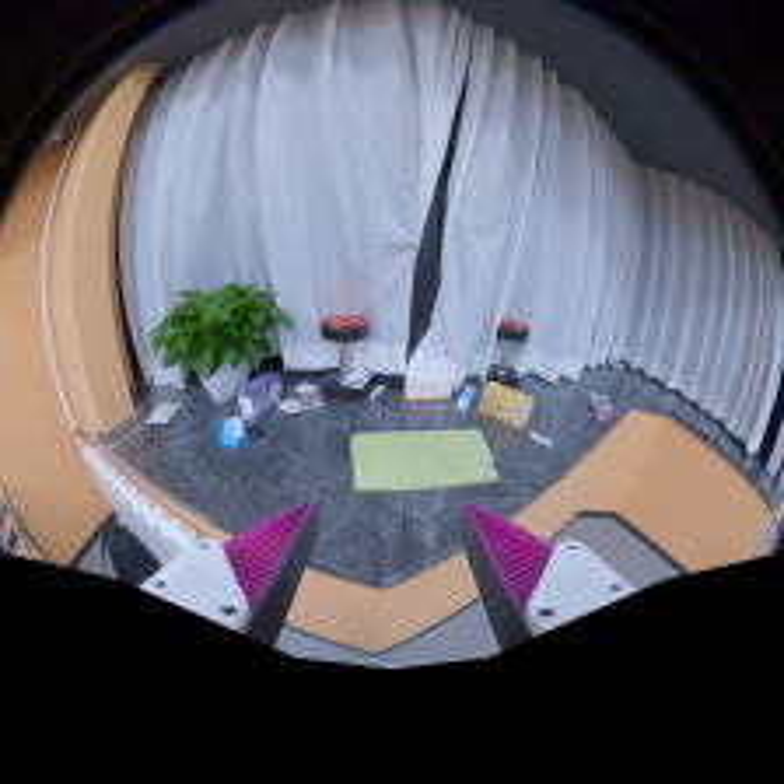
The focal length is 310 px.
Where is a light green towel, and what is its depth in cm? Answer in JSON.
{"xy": [425, 460], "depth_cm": 77.3}
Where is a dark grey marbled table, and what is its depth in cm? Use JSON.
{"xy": [334, 519], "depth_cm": 60.4}
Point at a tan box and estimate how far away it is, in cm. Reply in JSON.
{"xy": [509, 404], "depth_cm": 95.8}
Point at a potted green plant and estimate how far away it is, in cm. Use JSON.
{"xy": [222, 334], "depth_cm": 78.8}
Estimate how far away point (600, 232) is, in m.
0.978
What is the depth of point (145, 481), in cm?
59.6
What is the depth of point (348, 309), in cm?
102.6
